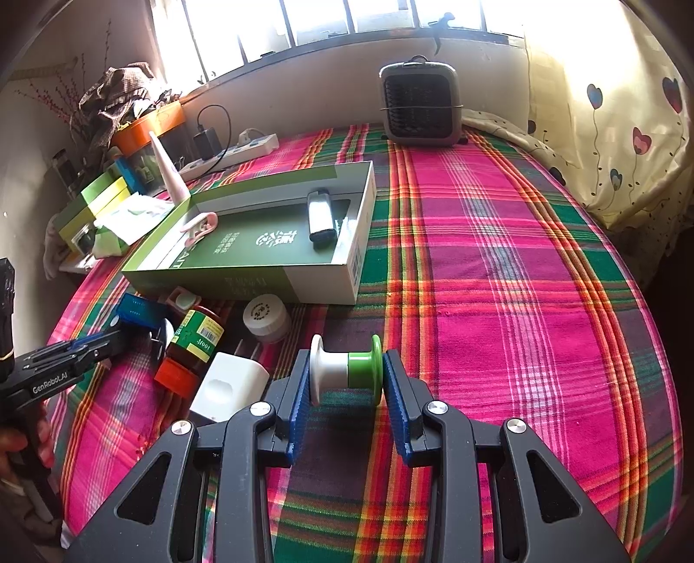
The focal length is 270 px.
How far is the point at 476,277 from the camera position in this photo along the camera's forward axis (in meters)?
0.17

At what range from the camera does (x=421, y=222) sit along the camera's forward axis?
0.706 feet

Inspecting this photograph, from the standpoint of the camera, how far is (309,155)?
385 millimetres

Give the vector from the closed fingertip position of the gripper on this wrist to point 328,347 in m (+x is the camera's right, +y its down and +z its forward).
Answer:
(-0.011, -0.004, 0.022)

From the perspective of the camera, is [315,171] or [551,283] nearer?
[551,283]

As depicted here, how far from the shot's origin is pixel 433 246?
0.19m

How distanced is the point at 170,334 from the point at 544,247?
0.942 ft

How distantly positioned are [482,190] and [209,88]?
2.413 ft

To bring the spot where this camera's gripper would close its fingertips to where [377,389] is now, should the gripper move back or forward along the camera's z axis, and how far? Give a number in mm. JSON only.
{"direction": "back", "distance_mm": 22}

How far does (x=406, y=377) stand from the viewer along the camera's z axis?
9.6 cm

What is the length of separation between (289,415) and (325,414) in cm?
5.6

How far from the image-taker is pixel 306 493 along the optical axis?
0.10m

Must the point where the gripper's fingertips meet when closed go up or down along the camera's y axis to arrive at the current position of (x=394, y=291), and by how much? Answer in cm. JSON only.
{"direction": "up", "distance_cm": 3.6}

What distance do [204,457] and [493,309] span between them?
0.16m

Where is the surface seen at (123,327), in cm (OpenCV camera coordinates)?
(-19.1, 3.1, 17.0)

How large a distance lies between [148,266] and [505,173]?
43.0 centimetres

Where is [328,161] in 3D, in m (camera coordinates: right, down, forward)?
(-0.024, -0.189, 0.356)

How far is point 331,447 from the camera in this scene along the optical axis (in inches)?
4.45

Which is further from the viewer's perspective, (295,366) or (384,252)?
(384,252)

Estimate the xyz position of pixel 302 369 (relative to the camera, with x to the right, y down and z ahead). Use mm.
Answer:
(-17, 31, 102)

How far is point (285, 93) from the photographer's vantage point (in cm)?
49.5

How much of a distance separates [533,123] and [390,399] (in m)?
0.59

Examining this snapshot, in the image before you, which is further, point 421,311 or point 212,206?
point 212,206

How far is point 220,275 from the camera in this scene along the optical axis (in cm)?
17.0

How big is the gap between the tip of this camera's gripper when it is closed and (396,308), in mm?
51

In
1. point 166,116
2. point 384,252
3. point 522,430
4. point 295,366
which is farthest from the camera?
point 166,116

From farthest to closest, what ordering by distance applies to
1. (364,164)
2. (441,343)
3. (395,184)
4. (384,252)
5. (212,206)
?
(212,206), (395,184), (364,164), (384,252), (441,343)
